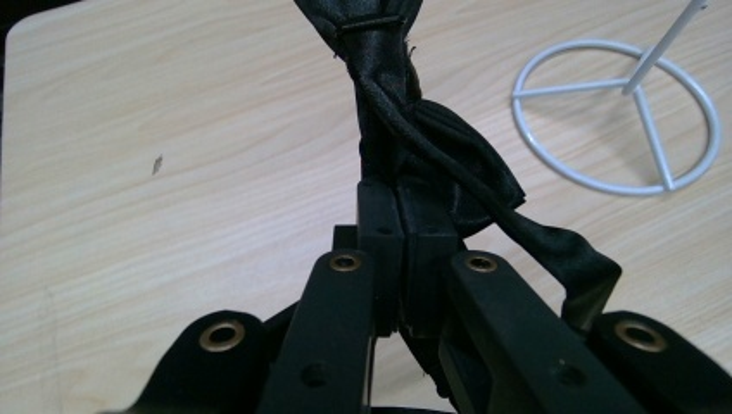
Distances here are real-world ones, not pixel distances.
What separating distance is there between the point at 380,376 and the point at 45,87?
1.131 ft

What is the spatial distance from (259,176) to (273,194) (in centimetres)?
1.7

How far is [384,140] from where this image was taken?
107 mm

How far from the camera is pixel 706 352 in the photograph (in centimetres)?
19.7

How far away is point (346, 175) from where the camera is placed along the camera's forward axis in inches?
9.96

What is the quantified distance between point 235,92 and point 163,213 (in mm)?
108

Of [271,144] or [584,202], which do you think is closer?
[584,202]

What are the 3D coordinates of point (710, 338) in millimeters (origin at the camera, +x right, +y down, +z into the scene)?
(186, 71, 200)

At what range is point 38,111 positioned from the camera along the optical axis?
0.957 ft

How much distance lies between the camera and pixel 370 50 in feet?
0.312

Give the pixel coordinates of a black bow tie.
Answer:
(432,145)

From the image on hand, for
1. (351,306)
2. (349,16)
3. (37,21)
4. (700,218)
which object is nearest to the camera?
(351,306)

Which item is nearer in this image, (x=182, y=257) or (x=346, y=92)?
(x=182, y=257)

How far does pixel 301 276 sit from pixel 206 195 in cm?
8.9

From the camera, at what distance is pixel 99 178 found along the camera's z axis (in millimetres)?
262

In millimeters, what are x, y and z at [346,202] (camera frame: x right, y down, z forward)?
(-12, -2, 244)

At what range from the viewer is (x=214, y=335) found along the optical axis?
0.205 feet

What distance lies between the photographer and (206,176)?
0.258 meters
